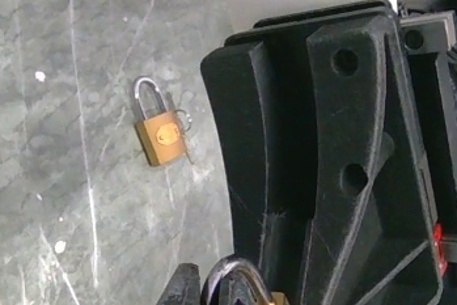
> What is the longest measurement of the padlock at (160, 125)? Tell me briefly.
A ruler laid along the padlock at (160, 125) would read about 6.2 cm.
